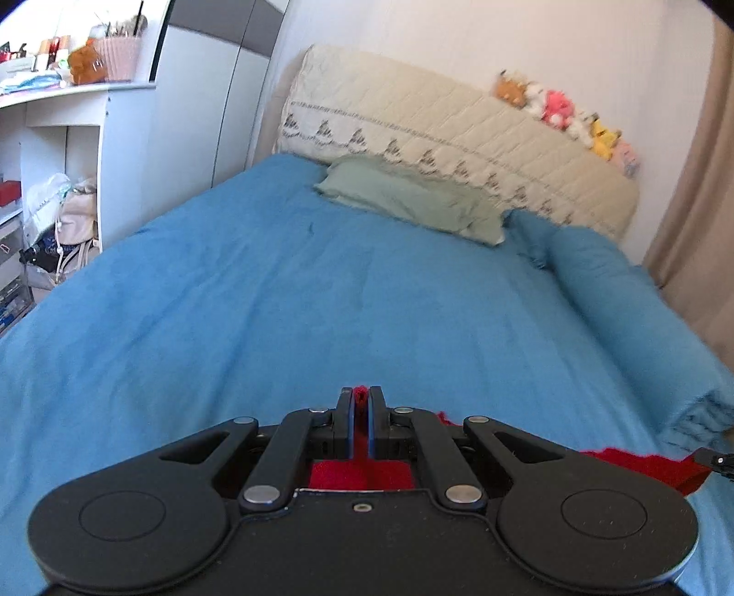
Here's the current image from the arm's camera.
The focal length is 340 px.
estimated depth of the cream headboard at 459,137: 50.8 inches
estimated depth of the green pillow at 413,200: 42.8 inches
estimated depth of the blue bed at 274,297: 21.2 inches
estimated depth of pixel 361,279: 26.5 inches
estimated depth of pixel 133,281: 17.7 inches
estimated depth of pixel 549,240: 43.3 inches
